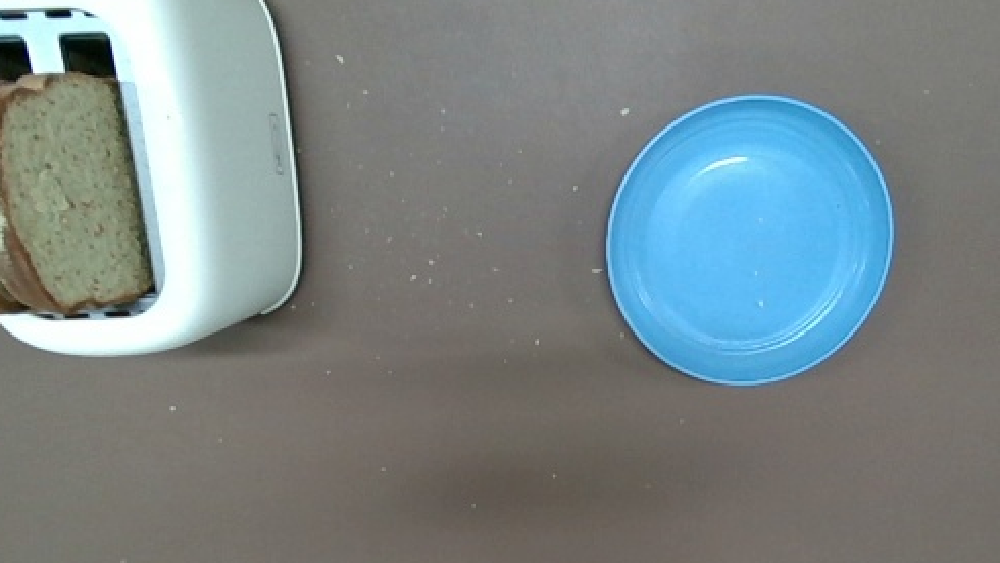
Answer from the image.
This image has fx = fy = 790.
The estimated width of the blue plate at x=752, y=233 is 0.197 metres.
